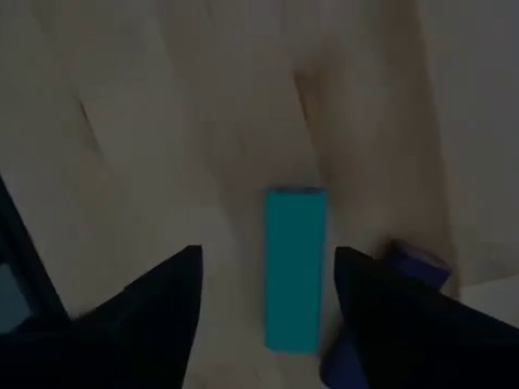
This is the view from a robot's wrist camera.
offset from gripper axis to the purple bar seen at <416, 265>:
right by 2.5 inches; down by 0.8 inches
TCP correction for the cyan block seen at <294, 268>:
right by 1 inch / down by 1 inch
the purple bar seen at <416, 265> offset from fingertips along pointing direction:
1 inch
